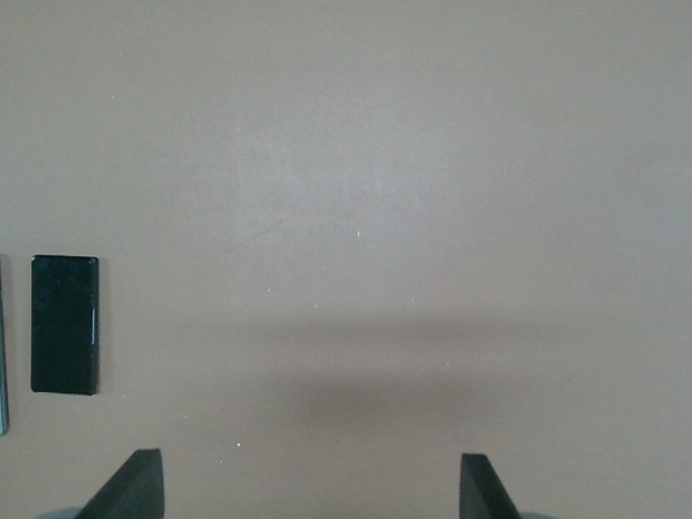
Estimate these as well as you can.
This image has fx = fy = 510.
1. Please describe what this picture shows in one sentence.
The picture shows a plain beige-grey surface with a glossy dark rectangular object resembling a phone on the left, part of another object at the left edge, and two dark gripper fingers at the bottom.
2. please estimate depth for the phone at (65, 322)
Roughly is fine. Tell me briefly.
Approximately 57 centimeters.
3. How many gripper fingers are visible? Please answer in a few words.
Two gripper fingers.
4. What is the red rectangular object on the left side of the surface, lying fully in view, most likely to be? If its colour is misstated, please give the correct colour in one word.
Black.
